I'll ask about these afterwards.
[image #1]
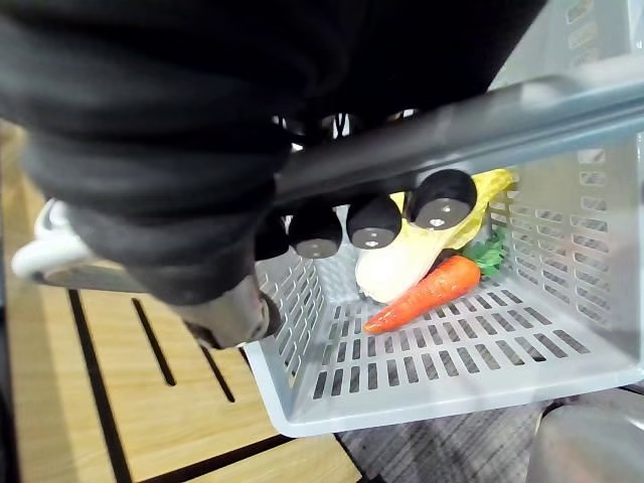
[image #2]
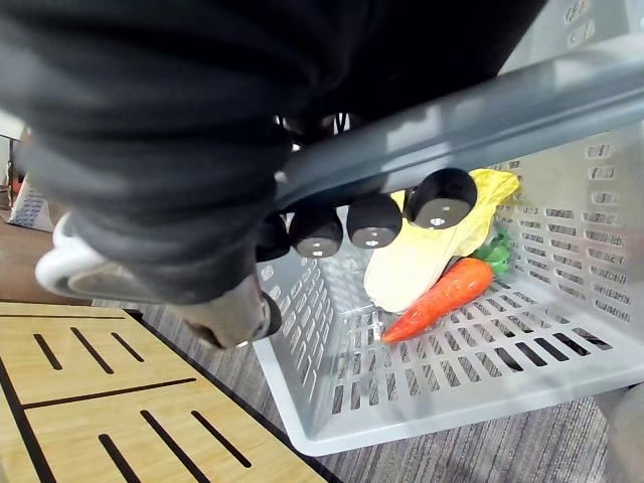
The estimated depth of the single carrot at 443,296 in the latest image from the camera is 12.5 inches.
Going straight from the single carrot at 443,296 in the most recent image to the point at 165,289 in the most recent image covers 12.0 inches.
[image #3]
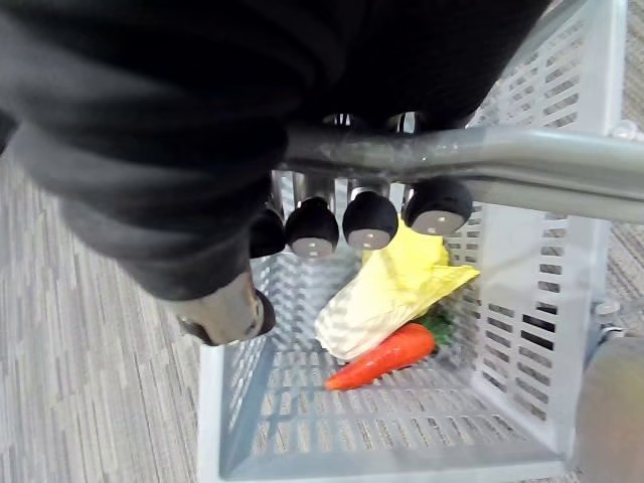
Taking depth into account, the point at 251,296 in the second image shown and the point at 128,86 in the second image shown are 2.2 inches apart.
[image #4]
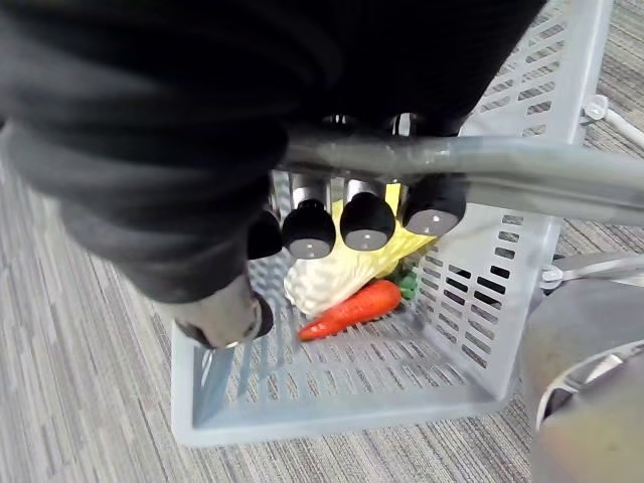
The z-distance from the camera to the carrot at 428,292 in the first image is 12.8 inches.
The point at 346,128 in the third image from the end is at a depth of 3.8 inches.
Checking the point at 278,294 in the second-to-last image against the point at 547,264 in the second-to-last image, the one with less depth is the point at 547,264 in the second-to-last image.
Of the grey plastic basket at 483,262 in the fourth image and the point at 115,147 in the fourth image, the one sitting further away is the grey plastic basket at 483,262 in the fourth image.
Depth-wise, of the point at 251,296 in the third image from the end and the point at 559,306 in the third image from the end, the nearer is the point at 251,296 in the third image from the end.
